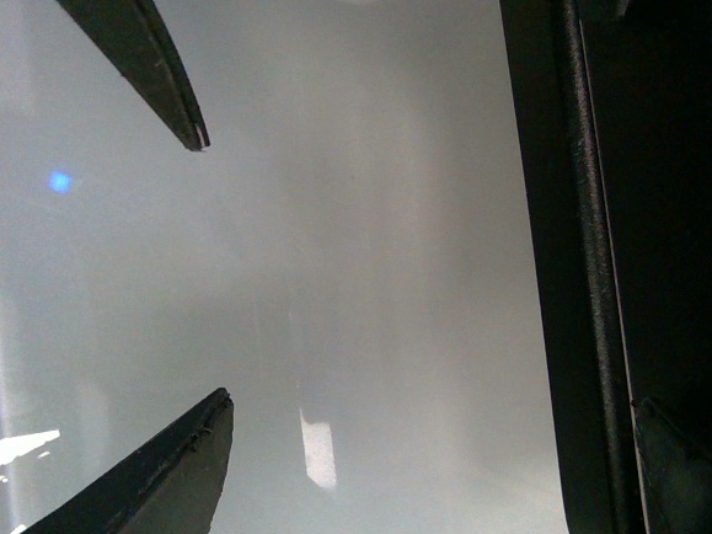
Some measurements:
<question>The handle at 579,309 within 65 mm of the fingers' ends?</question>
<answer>yes</answer>
